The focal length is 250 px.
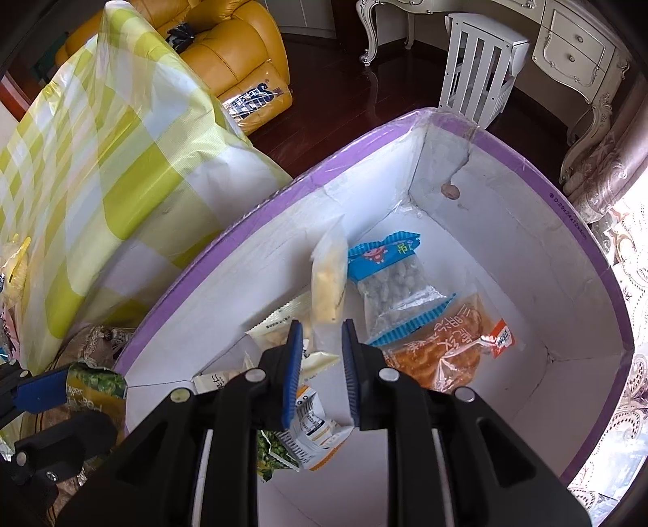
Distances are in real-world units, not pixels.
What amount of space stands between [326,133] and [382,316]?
0.922 metres

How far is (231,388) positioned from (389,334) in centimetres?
13.2

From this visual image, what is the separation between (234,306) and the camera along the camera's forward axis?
6.58 inches

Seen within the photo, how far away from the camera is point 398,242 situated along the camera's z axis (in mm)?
183

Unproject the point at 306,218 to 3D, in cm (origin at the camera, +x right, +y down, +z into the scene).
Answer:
(-1.0, -2.9, 14.9)

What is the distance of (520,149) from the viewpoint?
2.481 feet

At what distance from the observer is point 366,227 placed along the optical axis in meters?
0.221

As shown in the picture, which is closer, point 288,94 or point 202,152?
point 202,152

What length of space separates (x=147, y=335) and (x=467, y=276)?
0.836 ft

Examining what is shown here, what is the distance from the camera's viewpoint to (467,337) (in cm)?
14.1

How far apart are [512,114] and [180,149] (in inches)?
57.65

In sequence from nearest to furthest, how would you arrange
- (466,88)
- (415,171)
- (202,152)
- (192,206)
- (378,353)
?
(378,353) → (202,152) → (192,206) → (415,171) → (466,88)

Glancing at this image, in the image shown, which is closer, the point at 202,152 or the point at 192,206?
the point at 202,152

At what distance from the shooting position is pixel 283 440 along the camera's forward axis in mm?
161

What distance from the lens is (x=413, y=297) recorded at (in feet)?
0.554

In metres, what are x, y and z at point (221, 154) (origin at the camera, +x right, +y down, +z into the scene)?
(-0.062, -0.069, 0.132)

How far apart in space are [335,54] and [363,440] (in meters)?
1.794

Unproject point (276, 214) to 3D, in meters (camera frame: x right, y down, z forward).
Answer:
(-0.025, -0.028, 0.129)

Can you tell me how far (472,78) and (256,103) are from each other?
2.665 feet

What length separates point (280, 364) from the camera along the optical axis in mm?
86

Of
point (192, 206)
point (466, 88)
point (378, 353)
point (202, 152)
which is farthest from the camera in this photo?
point (466, 88)

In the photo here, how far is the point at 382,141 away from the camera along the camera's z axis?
132 millimetres

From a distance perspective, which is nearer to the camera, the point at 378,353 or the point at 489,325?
the point at 378,353
